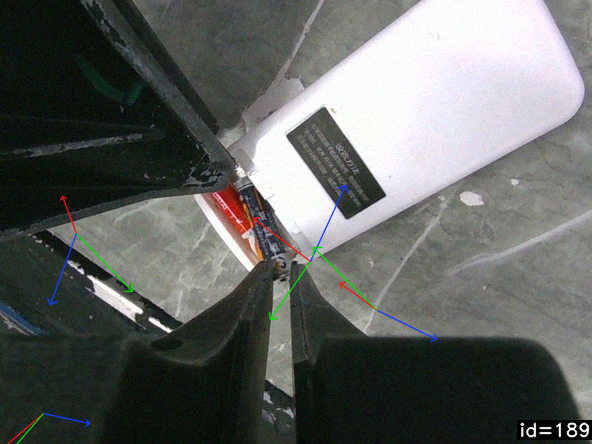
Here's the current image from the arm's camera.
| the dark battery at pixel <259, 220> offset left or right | 8 mm left |
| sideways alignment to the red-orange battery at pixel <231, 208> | 20 mm left |
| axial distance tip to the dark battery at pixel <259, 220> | 17 mm |
